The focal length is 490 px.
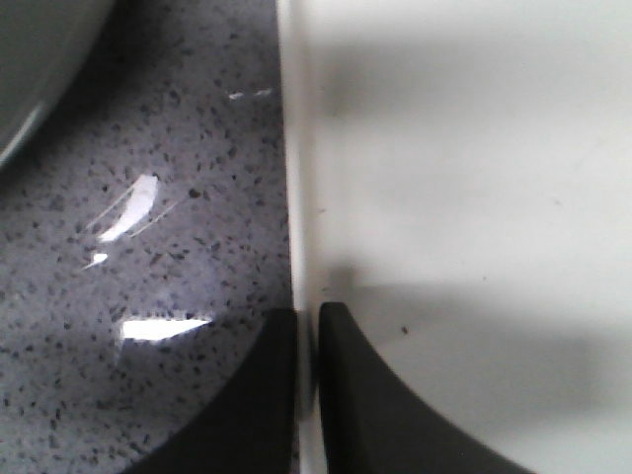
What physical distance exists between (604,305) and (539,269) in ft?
0.063

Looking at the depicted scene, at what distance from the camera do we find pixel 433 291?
13.1 centimetres

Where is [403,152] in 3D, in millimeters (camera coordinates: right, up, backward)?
(27, 17, -132)

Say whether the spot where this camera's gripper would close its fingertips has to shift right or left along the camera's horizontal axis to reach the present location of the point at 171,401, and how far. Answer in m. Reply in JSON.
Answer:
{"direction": "left", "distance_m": 0.035}

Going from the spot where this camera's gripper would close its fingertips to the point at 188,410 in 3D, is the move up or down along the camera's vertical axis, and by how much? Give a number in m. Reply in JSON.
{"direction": "down", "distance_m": 0.021}

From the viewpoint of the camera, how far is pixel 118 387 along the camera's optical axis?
0.129 meters

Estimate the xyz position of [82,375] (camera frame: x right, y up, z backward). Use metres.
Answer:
(-0.059, -0.042, -0.130)

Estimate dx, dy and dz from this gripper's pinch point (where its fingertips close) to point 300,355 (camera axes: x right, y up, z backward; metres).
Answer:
(-0.001, -0.005, -0.003)

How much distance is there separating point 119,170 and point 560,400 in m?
0.132

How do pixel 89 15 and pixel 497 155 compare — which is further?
pixel 497 155

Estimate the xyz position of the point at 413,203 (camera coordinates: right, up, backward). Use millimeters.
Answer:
(30, 3, -133)

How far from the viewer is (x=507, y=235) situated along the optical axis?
0.428 feet

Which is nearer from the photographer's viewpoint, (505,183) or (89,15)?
(89,15)

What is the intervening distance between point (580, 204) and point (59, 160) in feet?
0.456

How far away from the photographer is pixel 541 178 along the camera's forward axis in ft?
0.428

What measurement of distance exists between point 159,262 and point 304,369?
0.047 m

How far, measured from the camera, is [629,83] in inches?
5.07

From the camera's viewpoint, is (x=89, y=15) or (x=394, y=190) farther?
(x=394, y=190)

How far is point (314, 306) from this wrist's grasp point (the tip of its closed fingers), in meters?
0.012

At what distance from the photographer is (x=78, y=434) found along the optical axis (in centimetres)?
13.0

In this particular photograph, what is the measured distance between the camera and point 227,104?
0.429ft

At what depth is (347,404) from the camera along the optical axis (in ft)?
0.251

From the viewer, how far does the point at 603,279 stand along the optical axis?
0.129 m

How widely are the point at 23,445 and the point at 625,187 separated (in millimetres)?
173

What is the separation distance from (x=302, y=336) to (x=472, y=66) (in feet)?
0.275
